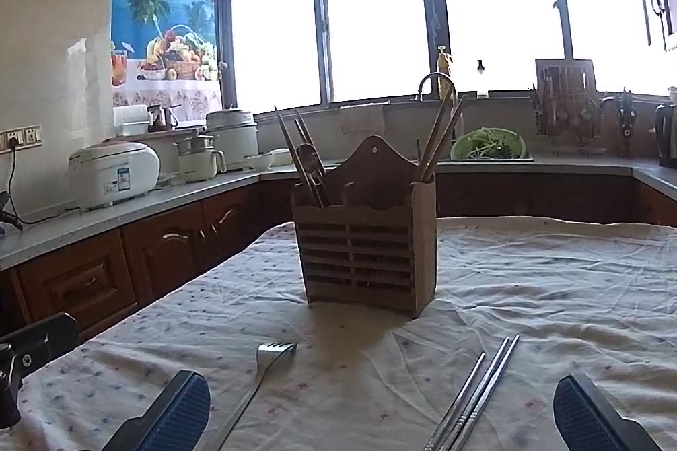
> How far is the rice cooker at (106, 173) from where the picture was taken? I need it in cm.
116.8 cm
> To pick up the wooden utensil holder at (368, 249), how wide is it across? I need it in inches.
6.2 in
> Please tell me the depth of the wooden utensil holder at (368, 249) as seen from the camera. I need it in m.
0.432 m
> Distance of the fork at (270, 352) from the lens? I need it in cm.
35.2 cm
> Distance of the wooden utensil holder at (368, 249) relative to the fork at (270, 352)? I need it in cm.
14.9 cm
